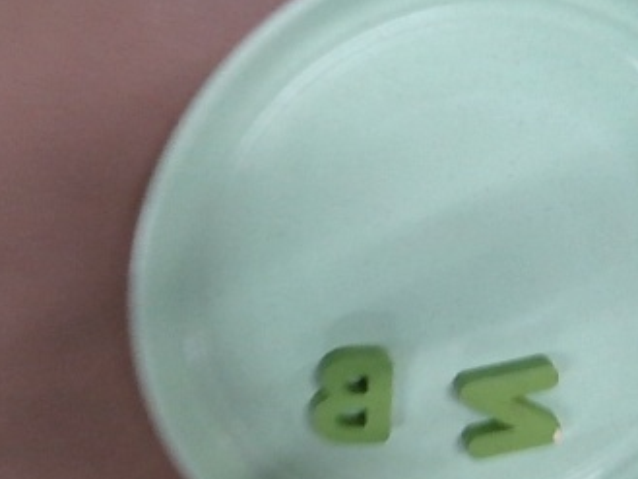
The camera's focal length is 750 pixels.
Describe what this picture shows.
Two green letter-shaped pieces lie on a pale mint plate that rests on a brownish-pink surface and runs out of the frame.
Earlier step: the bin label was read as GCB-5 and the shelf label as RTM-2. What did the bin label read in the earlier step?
The bin label read GCB-5.
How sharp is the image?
It is somewhat soft and blurry, though the main shapes are still clear.
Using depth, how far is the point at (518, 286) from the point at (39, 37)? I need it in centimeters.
15.7
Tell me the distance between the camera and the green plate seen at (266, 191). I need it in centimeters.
21.9
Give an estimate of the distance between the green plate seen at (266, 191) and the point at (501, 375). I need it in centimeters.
9.4
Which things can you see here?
A pale plate, two green letter-shaped pieces and a brownish-pink surface.
